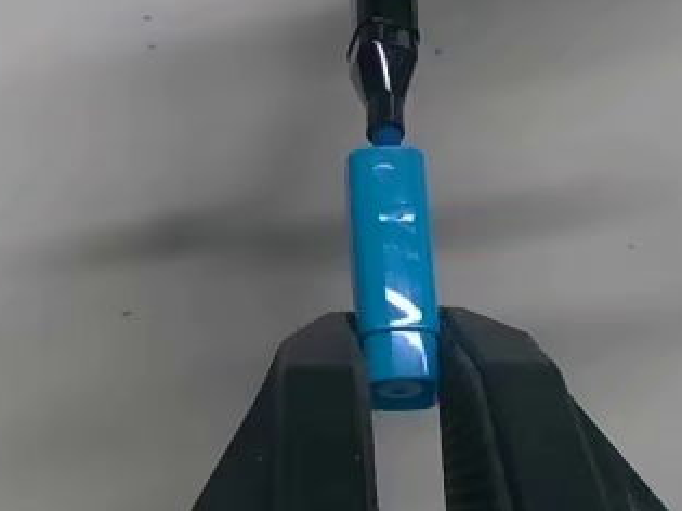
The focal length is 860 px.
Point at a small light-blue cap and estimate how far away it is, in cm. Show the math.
Position in the image: (392, 263)
Opposite edges: (384, 145), (403, 408)
Apparent span = √((403 - 384)² + (408 - 145)²) = 264 px
Real span ≈ 3.5 cm
Distance = focal length × real span / apparent span = 860 × 3.5 / 264 = 11.4 cm
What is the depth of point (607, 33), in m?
0.229
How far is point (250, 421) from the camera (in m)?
0.080
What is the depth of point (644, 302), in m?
0.176
